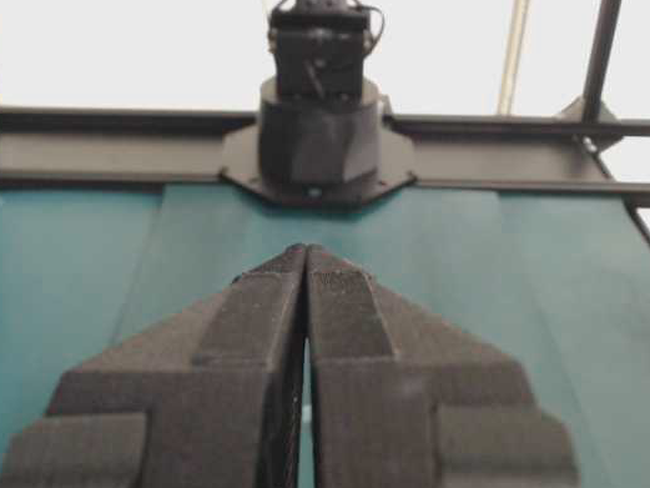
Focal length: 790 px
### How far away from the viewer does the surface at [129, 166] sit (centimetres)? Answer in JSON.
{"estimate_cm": 79}

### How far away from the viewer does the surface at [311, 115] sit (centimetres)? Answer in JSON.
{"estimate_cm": 68}

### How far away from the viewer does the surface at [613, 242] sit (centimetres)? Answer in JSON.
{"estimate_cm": 69}

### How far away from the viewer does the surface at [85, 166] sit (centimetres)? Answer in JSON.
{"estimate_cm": 78}

